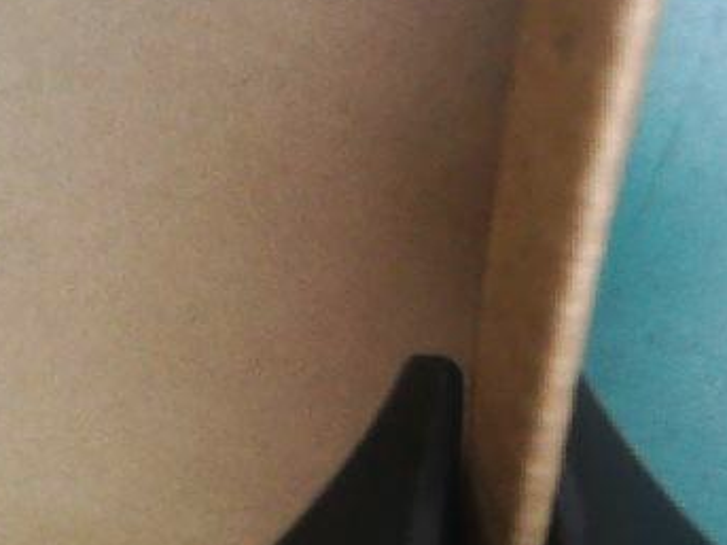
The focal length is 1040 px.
How far do you reckon the spot at pixel x=280, y=164 is from the spot at pixel x=706, y=323, in m?
0.078
Please tell me the depth of the spot at pixel x=719, y=499 as seen from the camera. Answer in m.
0.185
The spot at pixel x=85, y=382 is how far from the camera, in m?
0.194
The spot at pixel x=687, y=499 — depth, in m?
0.186
